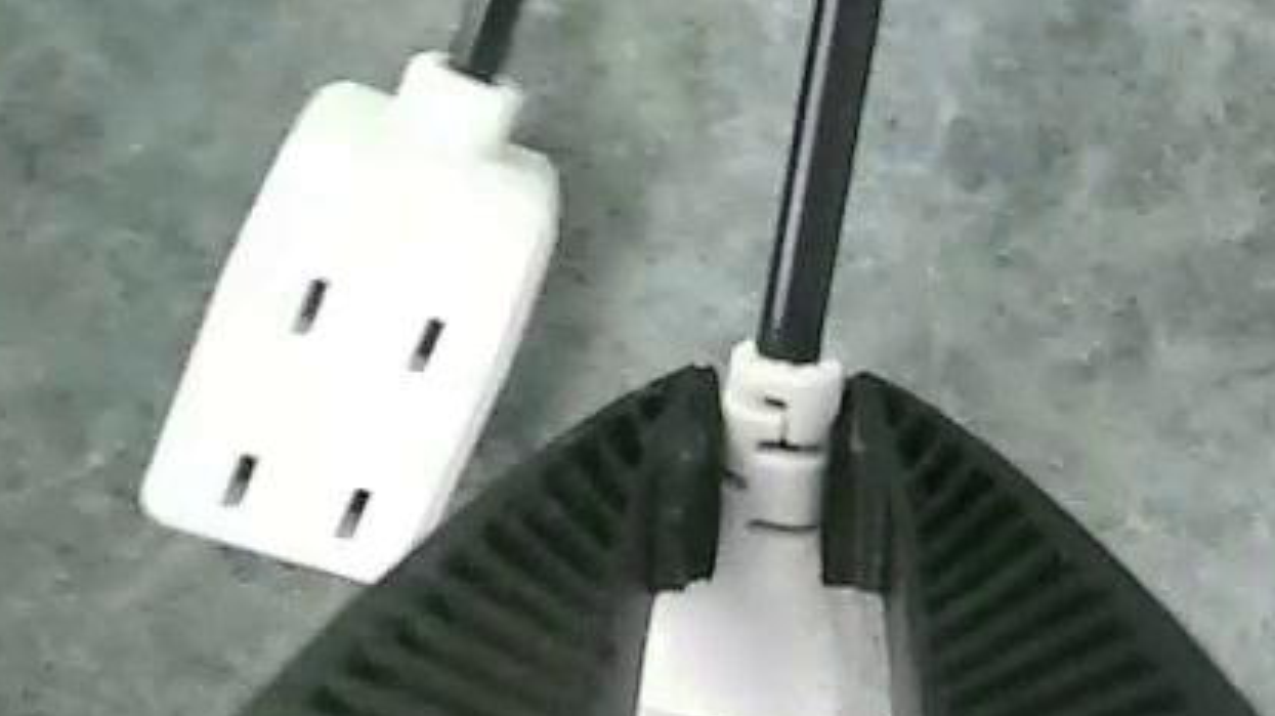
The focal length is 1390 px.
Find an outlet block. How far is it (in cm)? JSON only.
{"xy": [351, 336], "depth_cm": 15.1}
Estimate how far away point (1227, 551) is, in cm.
18.4
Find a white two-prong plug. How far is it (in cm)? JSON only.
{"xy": [760, 656], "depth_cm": 14.0}
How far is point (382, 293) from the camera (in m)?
0.15
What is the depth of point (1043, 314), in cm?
17.9
